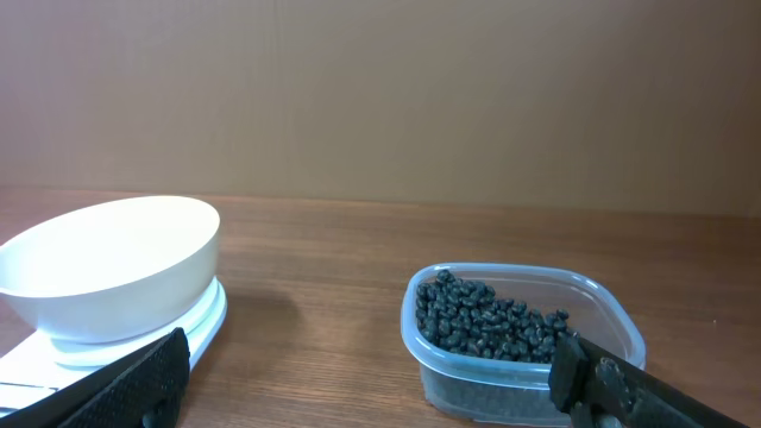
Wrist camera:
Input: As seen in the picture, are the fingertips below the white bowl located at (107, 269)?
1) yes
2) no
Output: 1) yes
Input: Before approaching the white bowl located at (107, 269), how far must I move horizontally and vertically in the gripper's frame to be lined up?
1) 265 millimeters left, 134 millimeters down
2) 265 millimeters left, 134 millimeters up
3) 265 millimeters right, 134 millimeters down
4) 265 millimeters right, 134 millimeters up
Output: 1) 265 millimeters left, 134 millimeters down
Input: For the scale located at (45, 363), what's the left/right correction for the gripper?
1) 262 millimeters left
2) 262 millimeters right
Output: 1) 262 millimeters left
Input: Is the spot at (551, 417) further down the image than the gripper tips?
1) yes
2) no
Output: 1) yes
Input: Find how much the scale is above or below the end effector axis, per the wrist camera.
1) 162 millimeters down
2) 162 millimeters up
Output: 1) 162 millimeters down
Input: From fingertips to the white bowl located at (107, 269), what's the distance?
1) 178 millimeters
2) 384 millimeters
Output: 2) 384 millimeters
